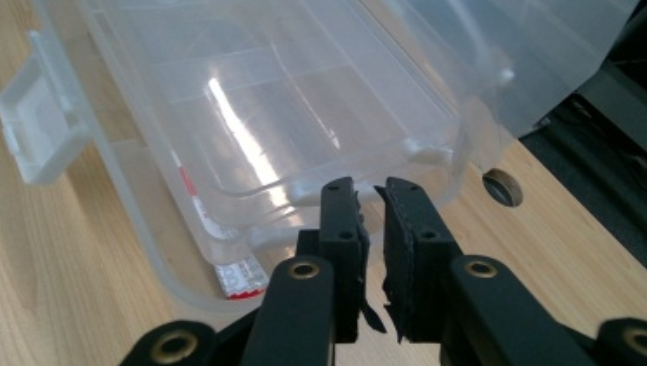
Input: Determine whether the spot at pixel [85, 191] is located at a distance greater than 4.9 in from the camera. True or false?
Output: True
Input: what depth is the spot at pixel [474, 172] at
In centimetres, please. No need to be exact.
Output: Looks like 39 cm.
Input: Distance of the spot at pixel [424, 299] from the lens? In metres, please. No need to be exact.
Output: It's about 0.08 m away.
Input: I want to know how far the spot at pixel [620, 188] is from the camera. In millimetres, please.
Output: It's 1558 mm away.
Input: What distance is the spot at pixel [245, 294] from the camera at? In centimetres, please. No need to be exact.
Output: The camera is 25 cm from the spot at pixel [245, 294].
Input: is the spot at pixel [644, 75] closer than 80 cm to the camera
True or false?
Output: False
